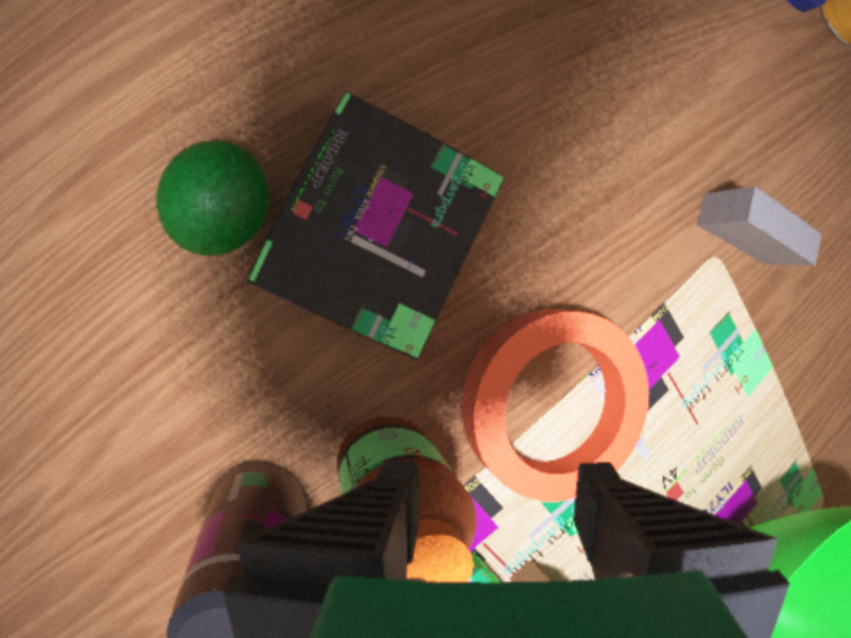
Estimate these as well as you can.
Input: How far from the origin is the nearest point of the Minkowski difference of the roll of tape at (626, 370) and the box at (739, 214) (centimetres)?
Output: ~10 centimeters
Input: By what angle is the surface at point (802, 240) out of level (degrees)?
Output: ~1°
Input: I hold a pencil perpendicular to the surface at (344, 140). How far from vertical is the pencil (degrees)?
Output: ~0°
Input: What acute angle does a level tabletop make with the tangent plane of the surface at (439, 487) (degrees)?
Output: ~57°
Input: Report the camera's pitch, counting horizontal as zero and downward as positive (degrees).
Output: ~77°
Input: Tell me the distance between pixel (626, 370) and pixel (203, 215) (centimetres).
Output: ~24 centimeters
